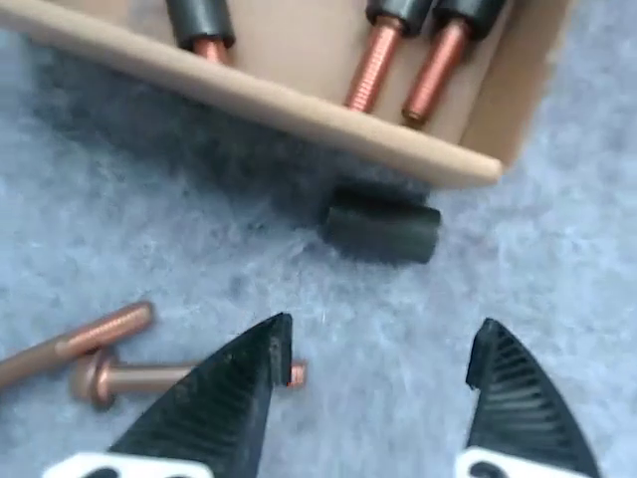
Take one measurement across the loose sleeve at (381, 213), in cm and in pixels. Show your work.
Physical size ~ 2.6 cm
Opposite edges: (370, 261), (388, 186)
Apparent size = sqrt((388 - 370)**2 + (261 - 186)**2) = 77 px
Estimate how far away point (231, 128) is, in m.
0.15
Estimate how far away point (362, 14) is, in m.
0.14
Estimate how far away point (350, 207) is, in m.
0.14
